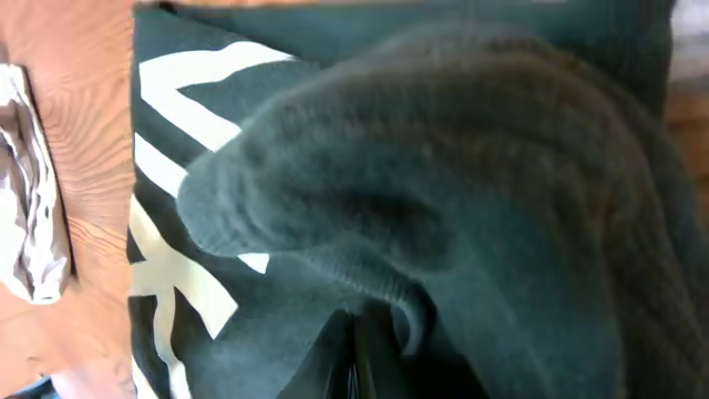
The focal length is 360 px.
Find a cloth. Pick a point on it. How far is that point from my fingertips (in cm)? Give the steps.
Where the fingertips would meet: pixel (350, 330), depth ≈ 9.5 cm
Cloth: pixel (36, 262), depth ≈ 39.8 cm
Forward = object depth - fingertip depth = 39.8 - 9.5 = 30.3 cm
Right of the fingertips ≈ -35.2 cm
Down from the fingertips ≈ 3.7 cm
Total distance = sqrt(forward^2 + right^2 + down^2) = sqrt(30.3^2 + (-35.2)^2 + 3.7^2) = 46.6 cm
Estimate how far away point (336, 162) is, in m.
0.10
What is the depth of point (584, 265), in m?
0.08
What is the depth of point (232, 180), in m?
0.12
